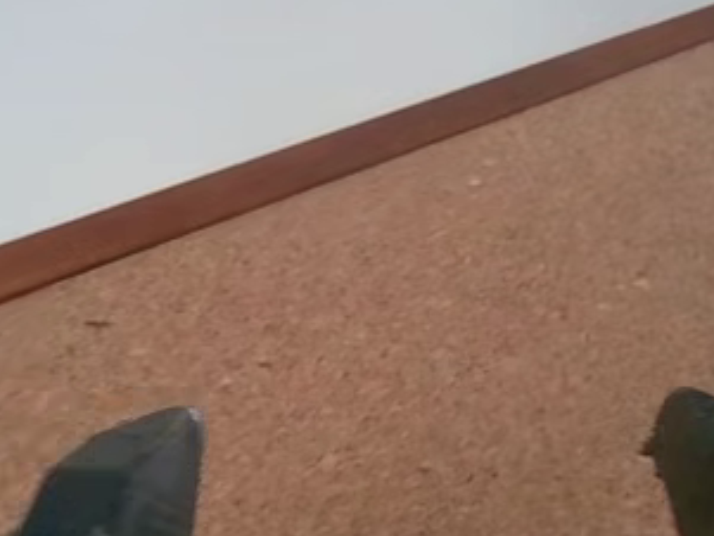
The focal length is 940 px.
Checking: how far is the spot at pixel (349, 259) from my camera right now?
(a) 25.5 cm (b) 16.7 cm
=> (a) 25.5 cm
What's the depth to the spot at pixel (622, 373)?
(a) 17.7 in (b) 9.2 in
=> (b) 9.2 in
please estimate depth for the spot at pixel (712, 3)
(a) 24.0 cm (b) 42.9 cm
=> (b) 42.9 cm
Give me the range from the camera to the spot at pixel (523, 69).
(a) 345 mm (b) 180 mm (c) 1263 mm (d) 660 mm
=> (a) 345 mm
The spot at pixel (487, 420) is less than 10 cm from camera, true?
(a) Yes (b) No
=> (b) No
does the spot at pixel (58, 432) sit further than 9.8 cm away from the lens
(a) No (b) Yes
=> (b) Yes
